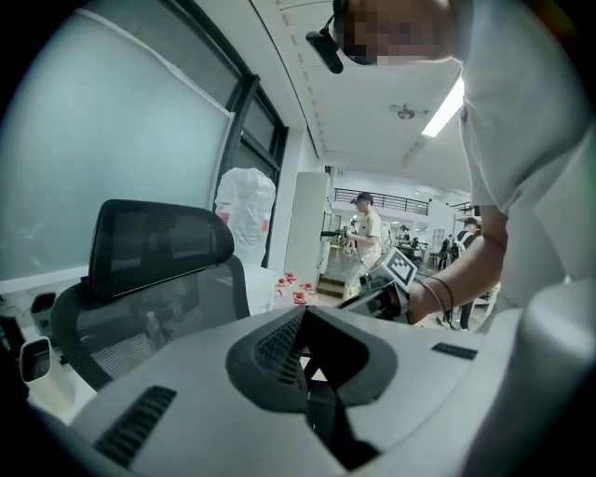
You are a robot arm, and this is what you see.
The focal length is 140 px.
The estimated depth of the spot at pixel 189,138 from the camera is 69.2 centimetres.
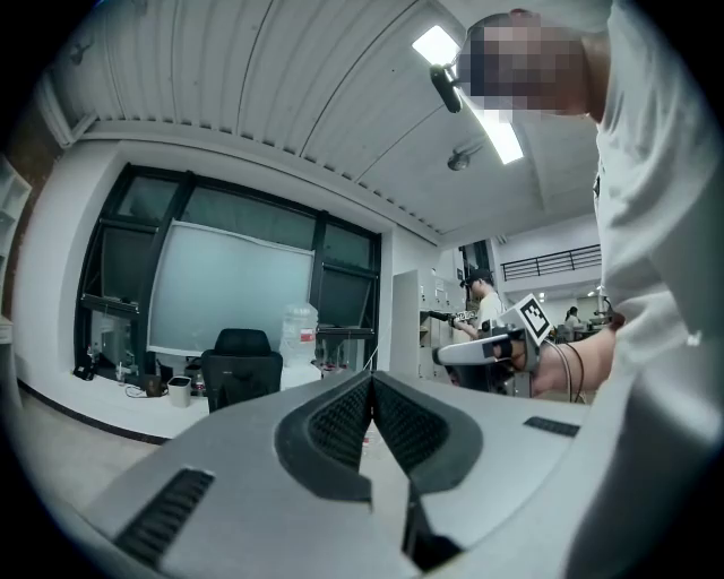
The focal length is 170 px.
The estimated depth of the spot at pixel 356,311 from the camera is 233.6 centimetres.
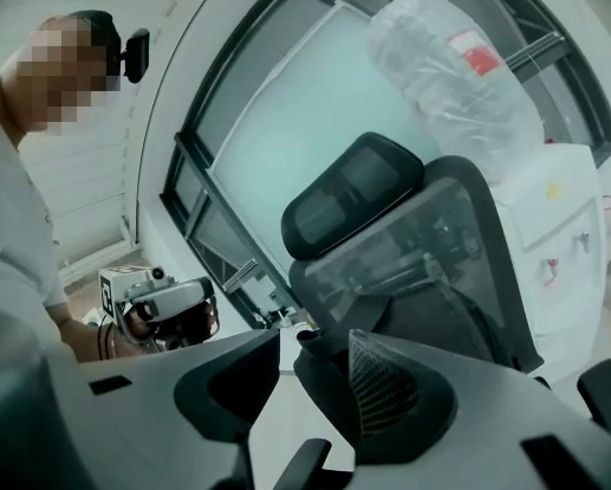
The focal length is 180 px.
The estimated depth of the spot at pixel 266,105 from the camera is 101.6 centimetres.
